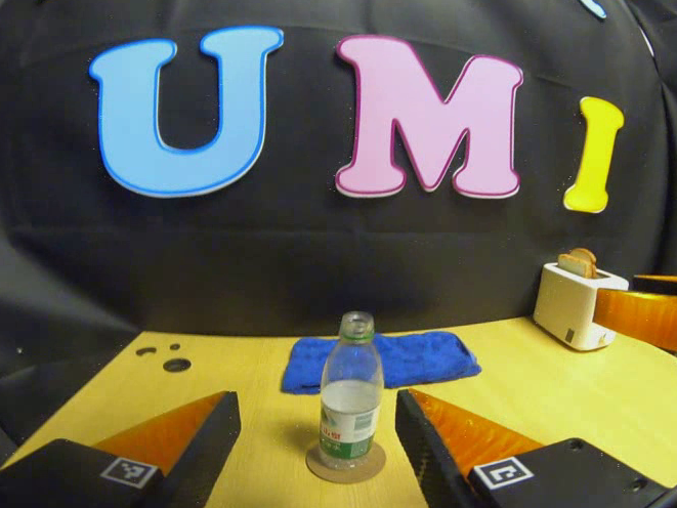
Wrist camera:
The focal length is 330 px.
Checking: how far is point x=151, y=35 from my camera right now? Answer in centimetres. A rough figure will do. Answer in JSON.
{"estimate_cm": 39}
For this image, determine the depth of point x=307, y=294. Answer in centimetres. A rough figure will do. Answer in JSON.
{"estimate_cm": 58}
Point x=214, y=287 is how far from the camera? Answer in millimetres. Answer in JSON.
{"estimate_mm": 553}
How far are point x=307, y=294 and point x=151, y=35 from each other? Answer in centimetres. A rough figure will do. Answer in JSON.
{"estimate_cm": 62}
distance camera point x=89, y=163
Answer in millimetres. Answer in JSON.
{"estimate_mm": 446}
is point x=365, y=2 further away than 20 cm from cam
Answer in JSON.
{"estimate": true}
